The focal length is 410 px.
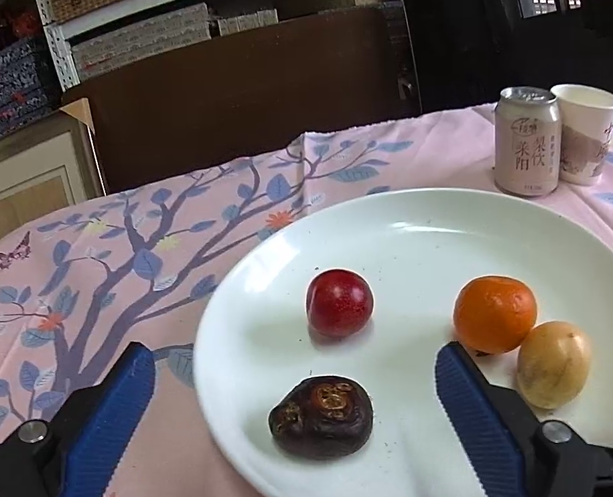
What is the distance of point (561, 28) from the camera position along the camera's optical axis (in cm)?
90.4

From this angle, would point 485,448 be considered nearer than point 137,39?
Yes

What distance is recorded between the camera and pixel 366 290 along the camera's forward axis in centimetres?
23.2

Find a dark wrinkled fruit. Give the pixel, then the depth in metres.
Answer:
(322, 417), 0.170 metres

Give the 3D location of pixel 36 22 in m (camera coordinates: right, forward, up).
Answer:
(-0.825, 0.922, 0.694)

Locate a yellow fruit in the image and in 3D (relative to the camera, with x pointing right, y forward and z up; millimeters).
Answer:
[553, 364], at (111, 155, -52)

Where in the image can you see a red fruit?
(339, 304)

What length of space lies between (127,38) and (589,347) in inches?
46.21

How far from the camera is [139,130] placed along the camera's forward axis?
1.01 metres

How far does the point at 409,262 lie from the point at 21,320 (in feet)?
1.14

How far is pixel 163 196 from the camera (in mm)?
461

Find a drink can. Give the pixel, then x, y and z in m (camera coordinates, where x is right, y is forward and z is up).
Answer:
[526,142], at (0.192, 0.313, 0.091)

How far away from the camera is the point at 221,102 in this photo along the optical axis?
1014mm

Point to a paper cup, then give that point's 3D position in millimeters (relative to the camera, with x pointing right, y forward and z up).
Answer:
[585,133], at (256, 303, 103)

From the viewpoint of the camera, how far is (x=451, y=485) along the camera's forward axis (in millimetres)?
150

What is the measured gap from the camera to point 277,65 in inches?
39.09

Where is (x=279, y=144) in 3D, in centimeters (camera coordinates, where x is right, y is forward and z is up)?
(-7.1, 108.1, 28.0)

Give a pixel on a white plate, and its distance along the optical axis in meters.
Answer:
(435, 229), 0.302 meters

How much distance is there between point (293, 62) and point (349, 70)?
151 millimetres

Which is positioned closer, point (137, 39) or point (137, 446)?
point (137, 446)

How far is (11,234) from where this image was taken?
48.9 centimetres

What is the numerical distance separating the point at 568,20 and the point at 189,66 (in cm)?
110.0

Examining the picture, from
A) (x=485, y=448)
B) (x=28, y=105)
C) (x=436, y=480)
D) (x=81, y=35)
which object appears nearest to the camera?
(x=485, y=448)
